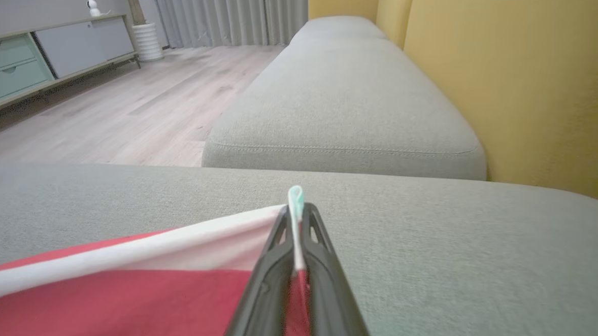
### Tell me the distance from the camera to the point at (x=52, y=129). No need to be exact.
1.45 meters.

### How far away does the point at (x=357, y=63) sit from the point where this was shot? No need to be exact.
0.81 meters.

### how far away is the point at (x=95, y=100) from the camera in this shot
No need to be exact.
1.87 meters.

### Camera-wise, the point at (x=410, y=116) or the point at (x=365, y=263), which is closer?
The point at (x=365, y=263).

### Is the separation between the point at (x=434, y=236) and the camera under 0.35 meters? True or false?
True.

### At what distance from the camera does the point at (x=41, y=92) appear? No need to be exact.
1.88 meters.

